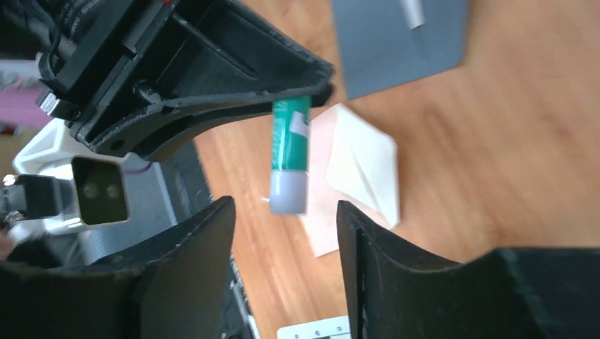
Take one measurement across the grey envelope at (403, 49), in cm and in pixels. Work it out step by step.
Real span ≈ 13.5 cm
Endpoints: (339, 49), (463, 49)
Span in pixels = 463 − 339 = 124 px
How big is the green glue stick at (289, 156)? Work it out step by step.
Real span ≈ 5.8 cm
Endpoints: (287, 214), (292, 98)
Span in pixels = √((292 − 287)² + (214 − 98)²) = 116 px
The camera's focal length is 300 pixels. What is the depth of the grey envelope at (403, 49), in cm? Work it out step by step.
Depth = focal length × real span / span in pixels = 300 × 13.5 / 124 = 32.7 cm
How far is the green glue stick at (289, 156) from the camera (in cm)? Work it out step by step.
Depth = focal length × real span / span in pixels = 300 × 5.8 / 116 = 15.0 cm
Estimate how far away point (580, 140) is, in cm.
24.6
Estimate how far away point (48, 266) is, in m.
0.86
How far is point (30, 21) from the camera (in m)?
0.17
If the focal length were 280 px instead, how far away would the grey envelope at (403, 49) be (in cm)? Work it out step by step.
Depth = focal length × real span / span in pixels = 280 × 13.5 / 124 = 30.5 cm
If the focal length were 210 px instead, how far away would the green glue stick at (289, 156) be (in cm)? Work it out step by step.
Depth = focal length × real span / span in pixels = 210 × 5.8 / 116 = 10.5 cm
